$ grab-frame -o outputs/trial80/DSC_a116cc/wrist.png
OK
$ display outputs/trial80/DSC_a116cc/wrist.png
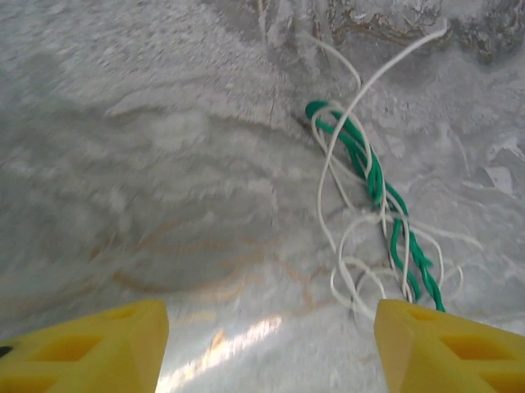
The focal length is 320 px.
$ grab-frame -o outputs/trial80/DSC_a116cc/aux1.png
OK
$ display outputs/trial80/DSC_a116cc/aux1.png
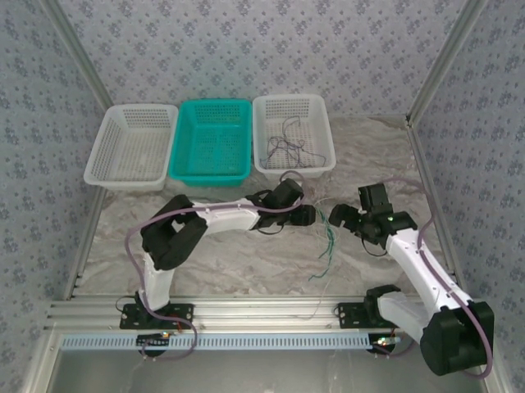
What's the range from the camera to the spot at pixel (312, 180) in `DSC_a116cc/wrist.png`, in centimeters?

The depth is 16.0 cm.

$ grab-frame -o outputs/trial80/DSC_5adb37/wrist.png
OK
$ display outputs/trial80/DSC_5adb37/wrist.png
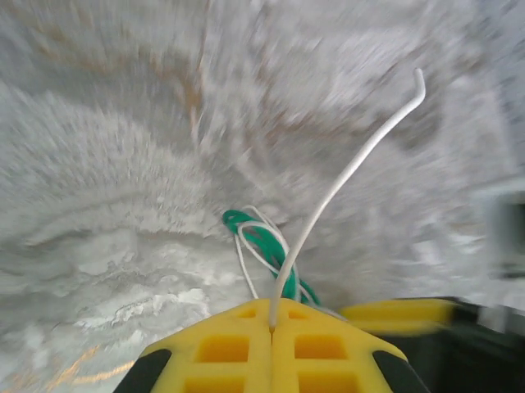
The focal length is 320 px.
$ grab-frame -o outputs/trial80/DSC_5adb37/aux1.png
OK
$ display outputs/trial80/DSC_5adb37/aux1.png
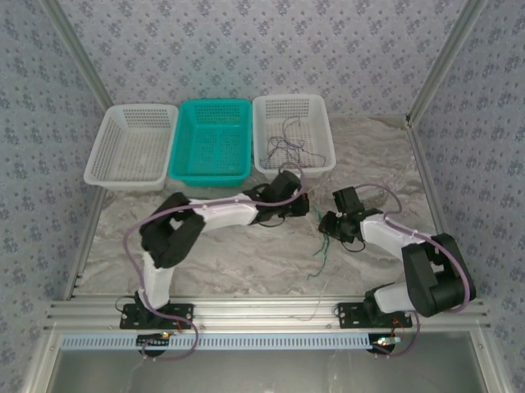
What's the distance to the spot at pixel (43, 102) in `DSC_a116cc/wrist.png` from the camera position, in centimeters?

11.0 cm.

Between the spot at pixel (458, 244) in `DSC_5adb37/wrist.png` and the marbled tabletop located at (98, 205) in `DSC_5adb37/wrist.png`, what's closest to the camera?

Closer: the marbled tabletop located at (98, 205) in `DSC_5adb37/wrist.png`

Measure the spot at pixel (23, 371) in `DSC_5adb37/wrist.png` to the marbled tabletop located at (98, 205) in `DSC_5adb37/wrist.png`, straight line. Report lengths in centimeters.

Straight line: 6.3 cm.

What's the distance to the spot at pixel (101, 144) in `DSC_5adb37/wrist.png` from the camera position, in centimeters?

Depth: 13.4 cm.

